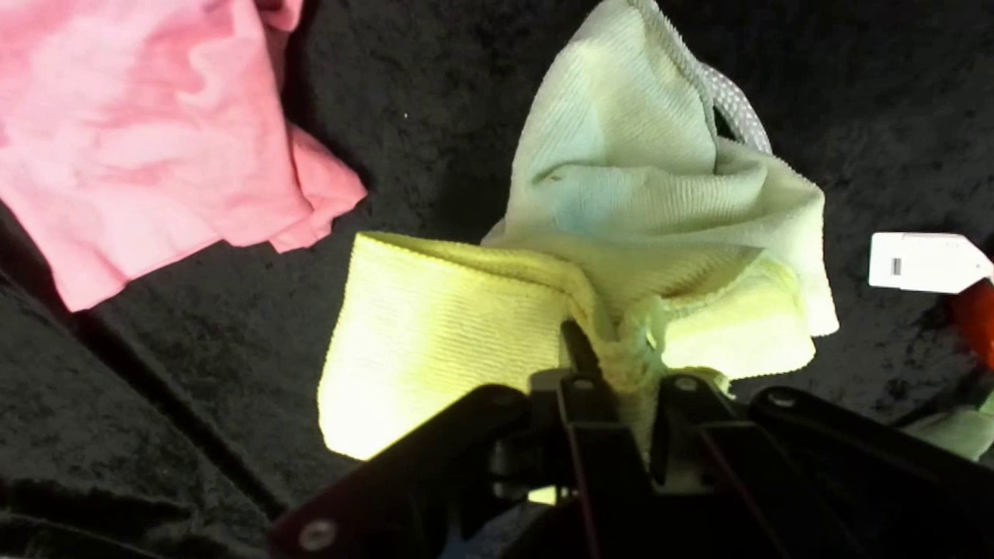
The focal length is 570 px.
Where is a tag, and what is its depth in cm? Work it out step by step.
Position in the image: (933, 262)
Edges: (930, 291), (933, 233)
Size in the image = √((933 - 930)² + (291 - 233)²) = 58 px
True size ≈ 3.3 cm
Distance = focal length × true size / size in the image = 570 × 3.3 / 58 = 32.4 cm
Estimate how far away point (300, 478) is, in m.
0.424
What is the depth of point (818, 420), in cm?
11.3
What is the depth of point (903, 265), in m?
0.316
